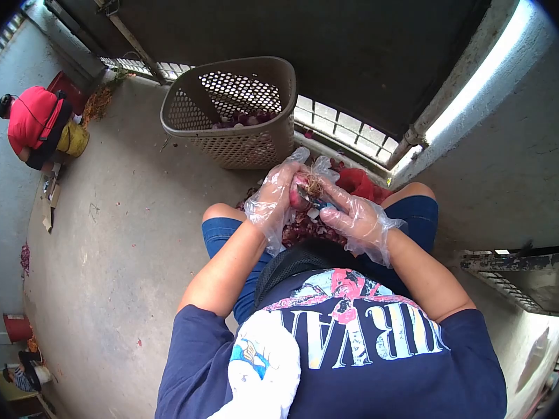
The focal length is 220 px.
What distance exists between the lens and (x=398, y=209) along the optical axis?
0.41 metres

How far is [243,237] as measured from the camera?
297 mm

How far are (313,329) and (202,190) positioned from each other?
0.86 metres

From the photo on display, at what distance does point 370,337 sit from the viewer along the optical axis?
177mm

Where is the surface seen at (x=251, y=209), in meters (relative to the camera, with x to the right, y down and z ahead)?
(-0.038, 0.000, 0.289)

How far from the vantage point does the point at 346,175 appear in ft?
2.55

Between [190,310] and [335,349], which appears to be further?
[190,310]

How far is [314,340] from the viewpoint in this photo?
0.19 metres

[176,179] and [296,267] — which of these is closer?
[296,267]

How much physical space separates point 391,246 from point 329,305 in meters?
0.12

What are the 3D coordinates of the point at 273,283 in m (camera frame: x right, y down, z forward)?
(-0.010, 0.136, 0.381)

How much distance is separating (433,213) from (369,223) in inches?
8.79

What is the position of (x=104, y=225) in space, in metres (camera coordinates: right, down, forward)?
(-1.075, 0.091, 0.997)

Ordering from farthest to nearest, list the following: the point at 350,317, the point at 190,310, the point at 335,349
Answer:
1. the point at 190,310
2. the point at 350,317
3. the point at 335,349

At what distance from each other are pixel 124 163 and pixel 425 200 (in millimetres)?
1461

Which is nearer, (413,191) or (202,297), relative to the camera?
(202,297)

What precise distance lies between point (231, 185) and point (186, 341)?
0.76 meters

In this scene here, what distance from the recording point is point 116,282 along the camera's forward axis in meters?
0.92

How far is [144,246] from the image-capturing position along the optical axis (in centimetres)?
93.8

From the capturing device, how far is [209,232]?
1.631 ft

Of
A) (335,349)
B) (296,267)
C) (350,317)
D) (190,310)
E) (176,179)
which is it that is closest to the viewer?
(335,349)

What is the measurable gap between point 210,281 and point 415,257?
29.8 cm

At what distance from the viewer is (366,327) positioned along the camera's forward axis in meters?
0.19
